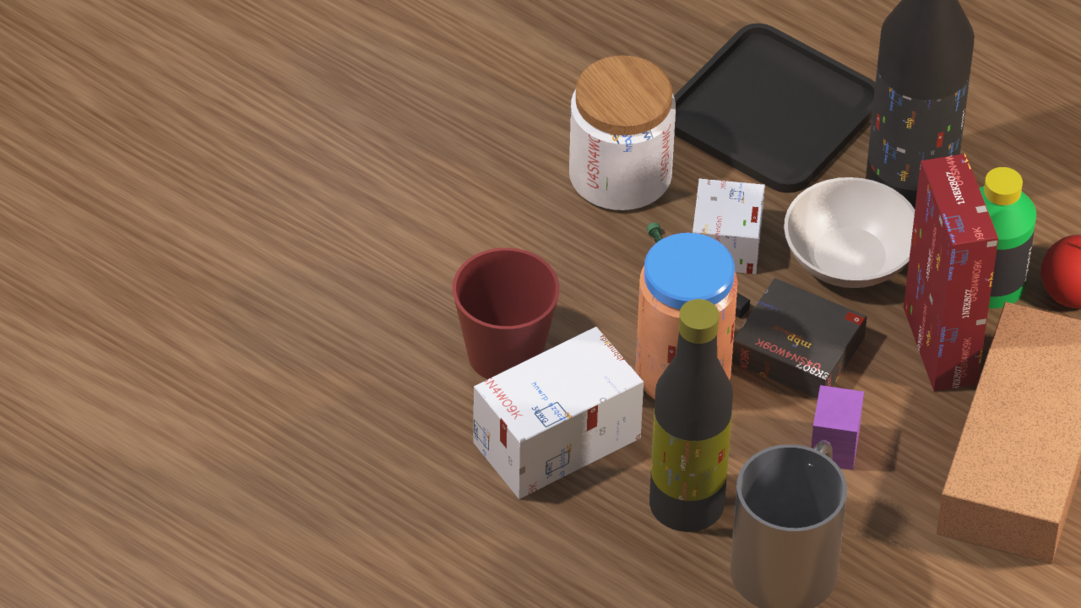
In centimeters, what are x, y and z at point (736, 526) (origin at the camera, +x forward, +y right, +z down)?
(352.3, 15.1, 17.2)

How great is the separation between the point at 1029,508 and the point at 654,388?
324 millimetres

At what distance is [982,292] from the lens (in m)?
3.615

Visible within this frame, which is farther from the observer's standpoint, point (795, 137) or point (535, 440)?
point (795, 137)

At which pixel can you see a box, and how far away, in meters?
[731,219], 3.756 meters

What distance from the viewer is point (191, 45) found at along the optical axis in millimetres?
3938

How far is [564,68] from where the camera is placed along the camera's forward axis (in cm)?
392.7

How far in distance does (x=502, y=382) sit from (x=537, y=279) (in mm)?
119

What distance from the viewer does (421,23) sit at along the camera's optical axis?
155.87 inches

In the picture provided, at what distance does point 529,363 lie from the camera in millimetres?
3618

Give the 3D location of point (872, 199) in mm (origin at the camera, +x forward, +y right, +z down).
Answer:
(3804, 277, -87)

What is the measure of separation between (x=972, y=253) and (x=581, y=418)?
0.333 m

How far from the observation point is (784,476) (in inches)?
139.89

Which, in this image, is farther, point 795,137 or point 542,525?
point 795,137

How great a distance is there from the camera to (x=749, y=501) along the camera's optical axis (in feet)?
11.666

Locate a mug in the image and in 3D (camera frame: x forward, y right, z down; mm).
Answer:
(788, 526), at (3601, 196, 176)

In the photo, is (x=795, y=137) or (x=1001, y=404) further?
(x=795, y=137)

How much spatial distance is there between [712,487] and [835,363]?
0.180 meters

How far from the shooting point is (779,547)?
11.451 feet
